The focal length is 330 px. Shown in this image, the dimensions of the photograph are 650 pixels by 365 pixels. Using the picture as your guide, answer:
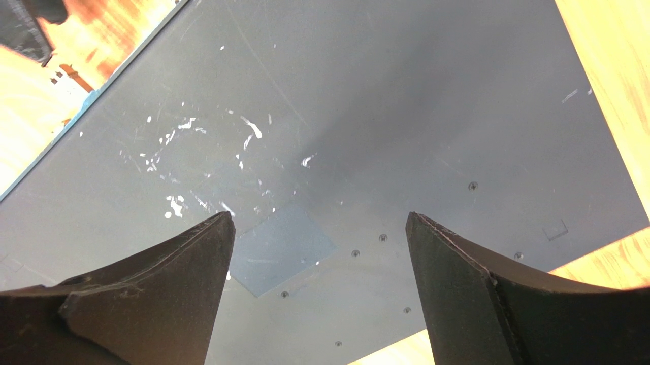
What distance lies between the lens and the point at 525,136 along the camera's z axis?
7.57 inches

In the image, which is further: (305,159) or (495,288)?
(305,159)

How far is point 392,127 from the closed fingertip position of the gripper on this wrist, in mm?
79

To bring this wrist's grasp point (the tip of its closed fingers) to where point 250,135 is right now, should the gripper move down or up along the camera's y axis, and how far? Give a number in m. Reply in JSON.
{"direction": "up", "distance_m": 0.045}

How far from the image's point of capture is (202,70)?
0.183m

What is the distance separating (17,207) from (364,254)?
24.7 centimetres

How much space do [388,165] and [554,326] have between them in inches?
6.05

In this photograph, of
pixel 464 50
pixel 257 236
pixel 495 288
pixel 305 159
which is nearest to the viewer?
pixel 495 288

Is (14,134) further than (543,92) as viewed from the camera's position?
Yes

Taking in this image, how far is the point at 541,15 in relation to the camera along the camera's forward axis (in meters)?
0.164

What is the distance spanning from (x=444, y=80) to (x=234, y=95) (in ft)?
0.389

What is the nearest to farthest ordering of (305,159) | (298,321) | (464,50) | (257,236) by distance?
1. (464,50)
2. (305,159)
3. (257,236)
4. (298,321)

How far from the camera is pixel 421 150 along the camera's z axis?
0.653 ft

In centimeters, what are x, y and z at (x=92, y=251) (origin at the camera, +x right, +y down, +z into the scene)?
(-17.1, 5.2, 24.3)

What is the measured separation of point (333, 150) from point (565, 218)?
162 millimetres

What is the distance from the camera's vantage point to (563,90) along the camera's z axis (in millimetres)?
180

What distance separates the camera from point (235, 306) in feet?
0.872

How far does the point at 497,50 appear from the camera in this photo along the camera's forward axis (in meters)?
0.172

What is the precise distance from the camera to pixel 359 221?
0.224 metres

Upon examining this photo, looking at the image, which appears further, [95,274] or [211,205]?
[211,205]

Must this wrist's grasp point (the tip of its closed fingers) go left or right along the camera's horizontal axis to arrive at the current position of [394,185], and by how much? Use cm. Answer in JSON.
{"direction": "right", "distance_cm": 4.8}

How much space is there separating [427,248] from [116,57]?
0.765ft

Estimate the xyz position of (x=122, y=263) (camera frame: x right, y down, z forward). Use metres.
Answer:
(-0.053, 0.022, 0.088)

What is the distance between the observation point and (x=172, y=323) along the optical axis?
9.0 centimetres

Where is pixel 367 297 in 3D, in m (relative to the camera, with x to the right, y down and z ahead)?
(0.036, 0.091, 0.255)

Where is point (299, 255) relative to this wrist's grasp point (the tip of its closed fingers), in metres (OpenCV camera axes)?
(-0.015, 0.037, 0.090)

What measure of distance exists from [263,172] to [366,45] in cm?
9.7
